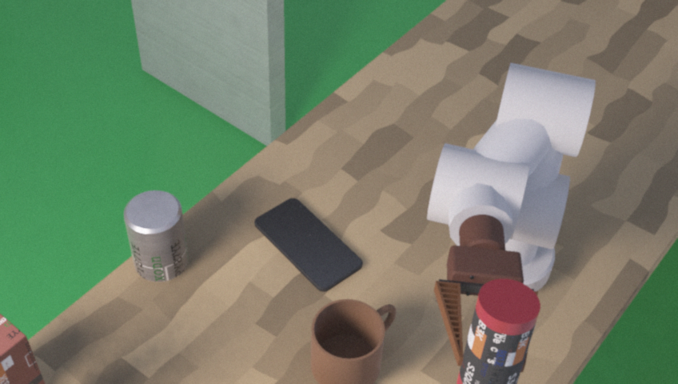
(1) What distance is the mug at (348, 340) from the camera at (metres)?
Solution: 1.2
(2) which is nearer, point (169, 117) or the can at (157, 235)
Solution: can at (157, 235)
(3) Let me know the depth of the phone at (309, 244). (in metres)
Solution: 1.3
